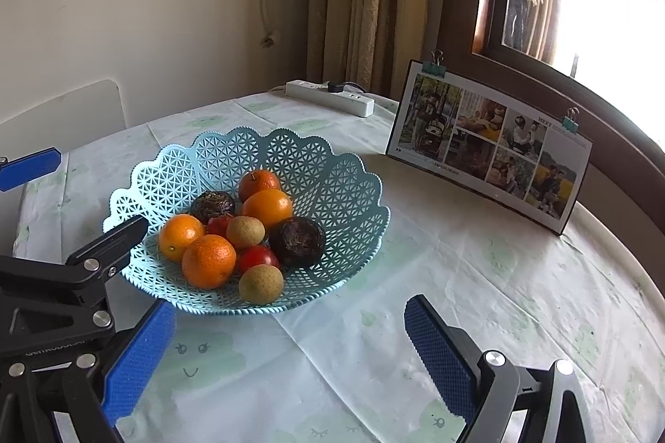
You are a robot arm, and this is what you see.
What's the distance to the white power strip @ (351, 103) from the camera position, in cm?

49.6 cm

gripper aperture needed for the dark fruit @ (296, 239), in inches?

1.7 in

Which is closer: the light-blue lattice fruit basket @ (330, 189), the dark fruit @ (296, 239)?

The dark fruit

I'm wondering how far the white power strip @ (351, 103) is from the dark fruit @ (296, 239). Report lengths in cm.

38.1 cm

